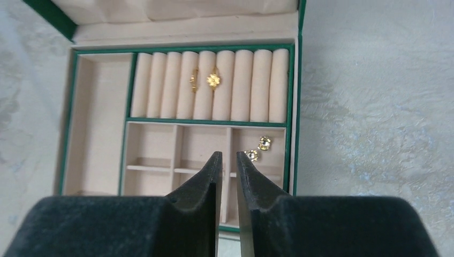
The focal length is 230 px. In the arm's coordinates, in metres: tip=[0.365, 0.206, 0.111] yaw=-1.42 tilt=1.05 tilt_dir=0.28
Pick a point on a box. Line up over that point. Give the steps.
Box: at (133, 152)
Going straight down, the gripper lands at: (250, 159)
Offset right in the image: about -0.103 m
Offset up in the image: about 0.006 m
Image right, in the arm's axes = (cos(yaw), sin(yaw)) = (cos(-1.42), sin(-1.42)) = (0.150, -0.989)
Image up, in the arm's axes = (-sin(yaw), cos(yaw)) = (0.989, 0.150)
Move = offset right * image right + offset up * image up = -0.103 * (0.150, -0.989) + 0.006 * (0.989, 0.150) = (-0.010, 0.103) m
New position = tip + move = (0.365, 0.206) + (-0.010, 0.103) = (0.355, 0.309) m
Length of the move = sqrt((-0.010)^2 + 0.103^2) = 0.103 m
Lined up to begin with (within 0.02 m)? 0.103 >= 0.02, so no
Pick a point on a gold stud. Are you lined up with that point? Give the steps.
Gold stud: at (265, 140)
Going straight down, the gripper lands at: (250, 159)
Offset right in the image: about 0.020 m
Offset up in the image: about 0.014 m
Image right, in the arm's axes = (cos(yaw), sin(yaw)) = (cos(-1.42), sin(-1.42)) = (0.150, -0.989)
Image up, in the arm's axes = (-sin(yaw), cos(yaw)) = (0.989, 0.150)
Move = offset right * image right + offset up * image up = 0.020 * (0.150, -0.989) + 0.014 * (0.989, 0.150) = (0.017, -0.018) m
New position = tip + move = (0.365, 0.206) + (0.017, -0.018) = (0.382, 0.188) m
Length of the move = sqrt(0.017^2 + (-0.018)^2) = 0.025 m
Lined up (within 0.02 m)? 0.025 >= 0.02, so no
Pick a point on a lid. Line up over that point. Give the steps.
Lid: at (97, 22)
Going straight down, the gripper lands at: (250, 159)
Offset right in the image: about -0.140 m
Offset up in the image: about 0.132 m
Image right, in the arm's axes = (cos(yaw), sin(yaw)) = (cos(-1.42), sin(-1.42)) = (0.150, -0.989)
Image up, in the arm's axes = (-sin(yaw), cos(yaw)) = (0.989, 0.150)
Move = offset right * image right + offset up * image up = -0.140 * (0.150, -0.989) + 0.132 * (0.989, 0.150) = (0.110, 0.158) m
New position = tip + move = (0.365, 0.206) + (0.110, 0.158) = (0.475, 0.364) m
Length of the move = sqrt(0.110^2 + 0.158^2) = 0.193 m
Lined up to begin with (within 0.02 m)? 0.193 >= 0.02, so no
